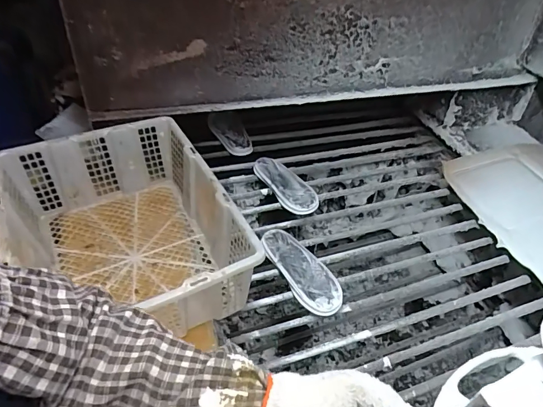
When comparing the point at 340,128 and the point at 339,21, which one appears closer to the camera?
the point at 339,21

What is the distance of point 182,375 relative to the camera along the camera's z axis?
0.356m

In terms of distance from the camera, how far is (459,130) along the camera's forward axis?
1302mm

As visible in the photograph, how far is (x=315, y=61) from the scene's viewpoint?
102.7 cm

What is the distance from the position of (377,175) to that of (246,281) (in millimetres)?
705

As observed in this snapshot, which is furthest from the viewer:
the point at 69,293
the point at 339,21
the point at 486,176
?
the point at 486,176

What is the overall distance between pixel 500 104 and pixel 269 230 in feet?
3.242

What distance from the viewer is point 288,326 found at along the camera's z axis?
31.29 inches

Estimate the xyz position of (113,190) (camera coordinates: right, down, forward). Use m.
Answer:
(-0.374, -0.031, 0.974)

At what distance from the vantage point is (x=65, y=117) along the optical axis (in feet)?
3.664

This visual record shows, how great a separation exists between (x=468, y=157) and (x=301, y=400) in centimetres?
112.3

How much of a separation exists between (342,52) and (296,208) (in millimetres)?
432

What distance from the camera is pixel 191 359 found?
36.9 cm

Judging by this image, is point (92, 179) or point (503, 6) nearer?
point (92, 179)

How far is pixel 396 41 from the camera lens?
104.4cm

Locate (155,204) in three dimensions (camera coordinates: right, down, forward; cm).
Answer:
(-27.1, 0.2, 95.5)

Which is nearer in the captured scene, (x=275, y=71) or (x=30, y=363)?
(x=30, y=363)

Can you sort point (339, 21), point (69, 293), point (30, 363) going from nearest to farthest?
1. point (30, 363)
2. point (69, 293)
3. point (339, 21)

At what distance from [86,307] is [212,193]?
1.412 ft

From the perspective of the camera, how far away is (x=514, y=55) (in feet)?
4.040

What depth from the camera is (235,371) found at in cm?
35.3

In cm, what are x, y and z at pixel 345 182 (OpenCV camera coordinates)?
(23.5, -6.6, 123.8)

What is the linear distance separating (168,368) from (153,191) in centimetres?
68.1
